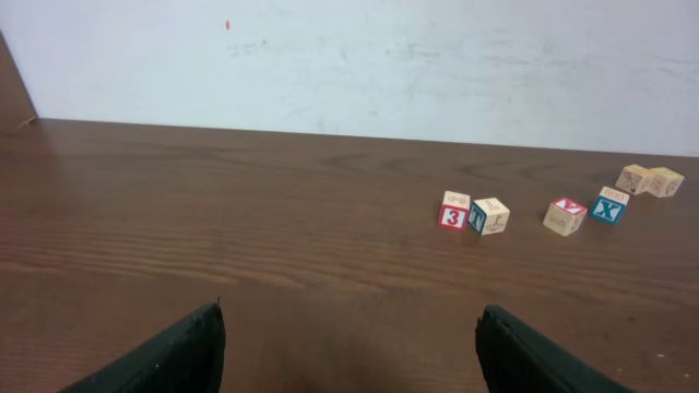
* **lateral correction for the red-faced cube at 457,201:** right
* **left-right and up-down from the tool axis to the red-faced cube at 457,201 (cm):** right by 12, down by 11
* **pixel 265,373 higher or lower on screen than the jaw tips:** lower
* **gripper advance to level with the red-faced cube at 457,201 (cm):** 29
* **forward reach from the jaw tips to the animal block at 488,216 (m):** 0.26
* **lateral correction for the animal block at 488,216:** right
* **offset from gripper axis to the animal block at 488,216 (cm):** right by 15, down by 11
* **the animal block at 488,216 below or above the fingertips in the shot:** above
